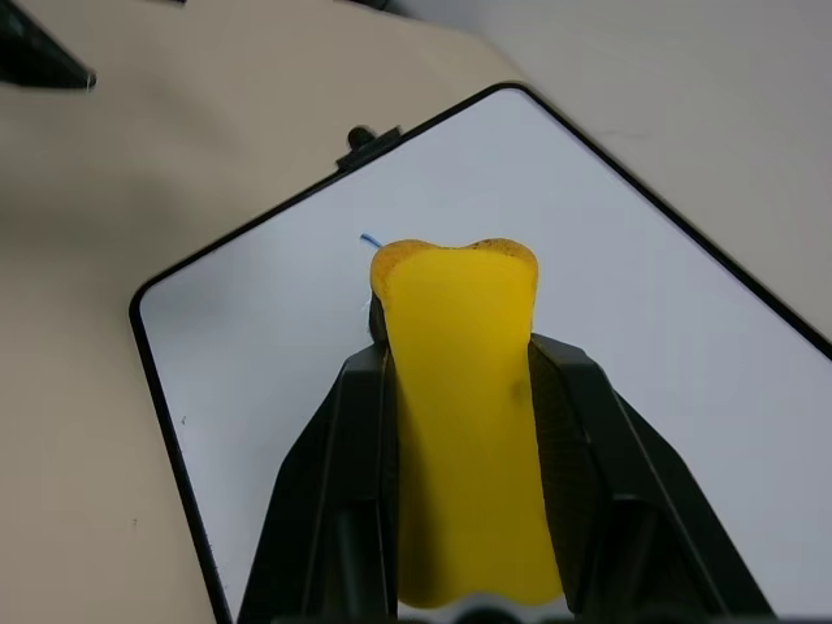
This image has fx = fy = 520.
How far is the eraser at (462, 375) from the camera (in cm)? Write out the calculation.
Actual size ≈ 6.3 cm
Edges: (453, 247), (479, 594)
Size in the image = √((479 − 453)² + (594 − 247)²) = 348 px
Depth = focal length × actual size / size in the image = 520 × 6.3 / 348 = 9.4 cm
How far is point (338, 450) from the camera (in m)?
0.067
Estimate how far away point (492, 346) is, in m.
0.097
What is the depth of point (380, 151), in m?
0.233
